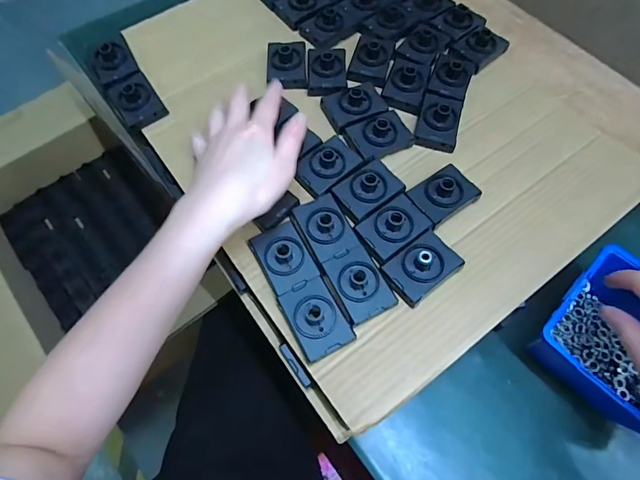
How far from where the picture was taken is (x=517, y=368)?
0.341m

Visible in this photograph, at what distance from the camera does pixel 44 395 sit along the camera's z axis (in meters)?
0.263

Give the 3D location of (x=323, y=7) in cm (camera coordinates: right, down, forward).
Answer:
(0.4, -27.3, 45.9)

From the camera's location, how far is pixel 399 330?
31.4 cm

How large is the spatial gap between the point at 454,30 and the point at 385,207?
0.249 metres

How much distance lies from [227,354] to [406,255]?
0.367 m

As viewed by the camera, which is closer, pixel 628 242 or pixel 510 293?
pixel 510 293

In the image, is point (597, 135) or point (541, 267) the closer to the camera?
point (541, 267)

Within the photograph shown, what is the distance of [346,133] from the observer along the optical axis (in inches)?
15.12

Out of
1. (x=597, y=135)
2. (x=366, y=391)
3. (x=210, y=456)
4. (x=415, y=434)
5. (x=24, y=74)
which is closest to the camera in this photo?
(x=366, y=391)

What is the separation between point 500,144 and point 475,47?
0.408 ft

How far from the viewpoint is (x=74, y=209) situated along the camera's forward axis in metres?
0.972

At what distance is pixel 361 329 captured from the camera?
0.316 meters

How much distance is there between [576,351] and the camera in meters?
0.341

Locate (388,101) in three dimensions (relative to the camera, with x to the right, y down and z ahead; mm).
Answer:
(71, -142, 401)

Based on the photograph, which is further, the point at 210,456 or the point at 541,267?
the point at 210,456

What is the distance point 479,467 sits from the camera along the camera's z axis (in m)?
0.314

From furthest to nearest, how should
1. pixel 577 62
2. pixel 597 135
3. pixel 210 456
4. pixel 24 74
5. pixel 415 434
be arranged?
pixel 24 74 → pixel 210 456 → pixel 577 62 → pixel 597 135 → pixel 415 434

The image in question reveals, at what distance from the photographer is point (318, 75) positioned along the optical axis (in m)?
0.413

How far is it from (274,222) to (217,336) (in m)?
0.309

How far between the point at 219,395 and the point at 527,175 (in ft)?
1.601

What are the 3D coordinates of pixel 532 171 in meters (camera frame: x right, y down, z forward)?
(0.210, -0.068, 0.384)

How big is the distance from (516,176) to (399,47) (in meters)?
0.193
